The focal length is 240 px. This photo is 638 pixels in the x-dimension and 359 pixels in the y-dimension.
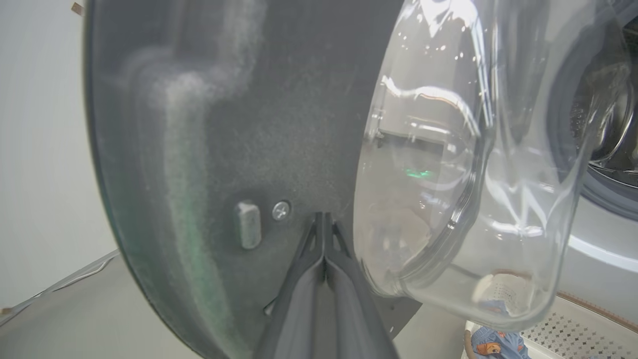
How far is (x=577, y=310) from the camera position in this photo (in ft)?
1.406
